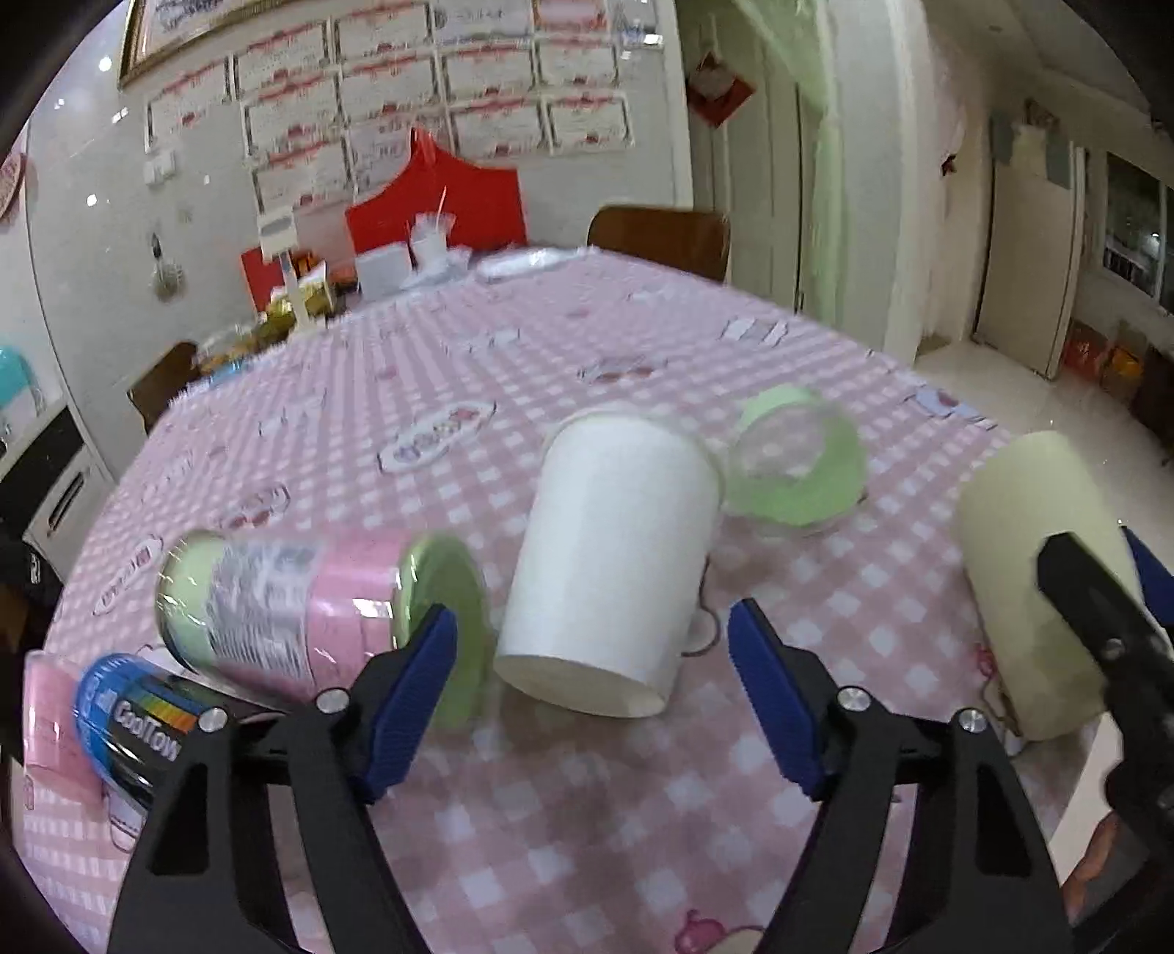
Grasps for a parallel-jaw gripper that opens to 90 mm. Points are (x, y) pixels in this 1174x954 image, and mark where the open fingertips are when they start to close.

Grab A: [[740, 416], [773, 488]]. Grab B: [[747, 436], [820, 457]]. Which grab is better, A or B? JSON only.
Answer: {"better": "A", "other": "finger_hits_object"}

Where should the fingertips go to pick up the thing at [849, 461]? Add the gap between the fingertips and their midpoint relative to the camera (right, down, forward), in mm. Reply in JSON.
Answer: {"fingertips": [[700, 458], [876, 465]], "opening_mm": 87, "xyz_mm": [92, -13, 192]}

